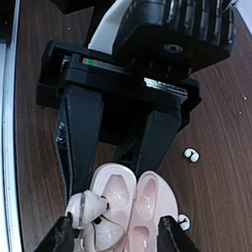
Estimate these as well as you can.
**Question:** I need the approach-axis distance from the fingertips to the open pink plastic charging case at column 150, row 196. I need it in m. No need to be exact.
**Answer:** 0.02 m.

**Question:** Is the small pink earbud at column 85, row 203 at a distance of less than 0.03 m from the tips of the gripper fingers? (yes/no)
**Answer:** Yes.

